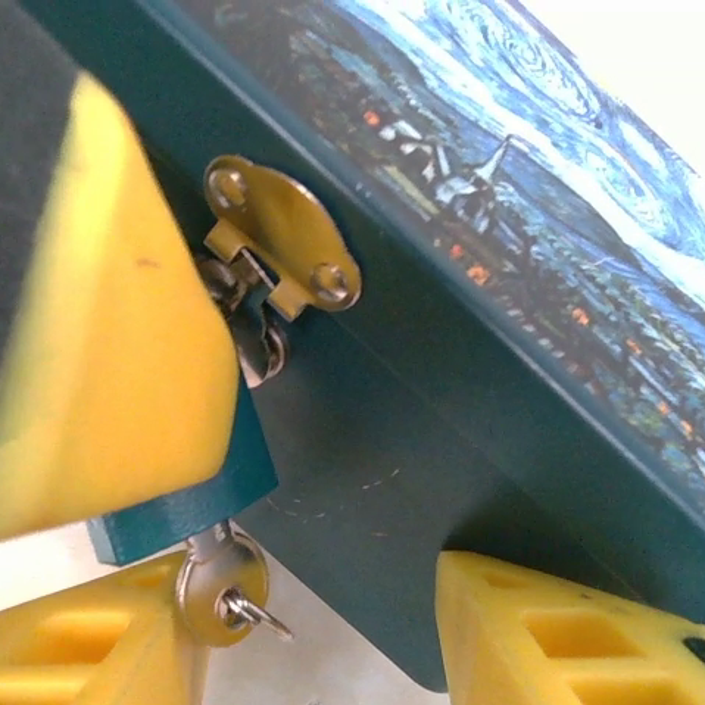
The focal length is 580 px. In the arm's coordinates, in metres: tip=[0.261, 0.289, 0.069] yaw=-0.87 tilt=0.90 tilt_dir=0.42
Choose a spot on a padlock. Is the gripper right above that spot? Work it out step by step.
Padlock: pixel (189, 508)
Spot straight below the gripper: (246, 587)
Offset right in the image ≈ -0.026 m
Offset up in the image ≈ 0.006 m
Image right, in the arm's axes = (cos(yaw), sin(yaw)) = (cos(-0.87), sin(-0.87)) = (0.645, -0.764)
Image up, in the arm's axes = (-sin(yaw), cos(yaw)) = (0.764, 0.645)
Move = offset right × image right + offset up × image up = -0.026 × (0.645, -0.764) + 0.006 × (0.764, 0.645) = (-0.012, 0.024) m
Target = tip + move = (0.261, 0.289) + (-0.012, 0.024) = (0.249, 0.313) m
Length of the move = √((-0.012)² + 0.024²) = 0.027 m
Lined up (within 0.02 m)? 0.027 ≥ 0.02, so no
